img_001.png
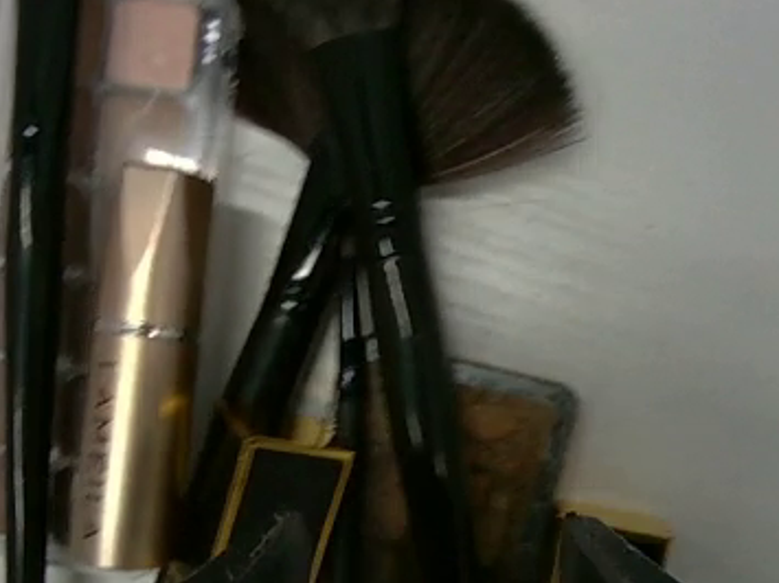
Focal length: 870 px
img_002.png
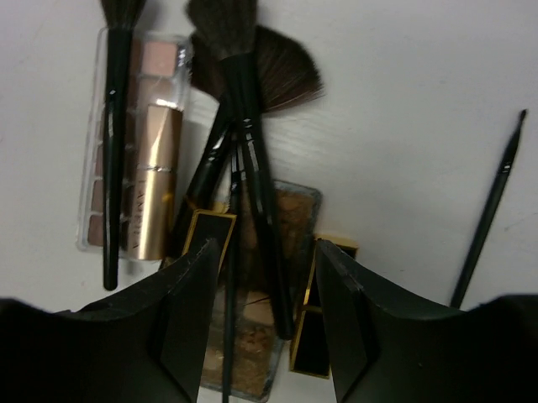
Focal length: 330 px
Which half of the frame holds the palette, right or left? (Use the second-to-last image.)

left

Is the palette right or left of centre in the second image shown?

left

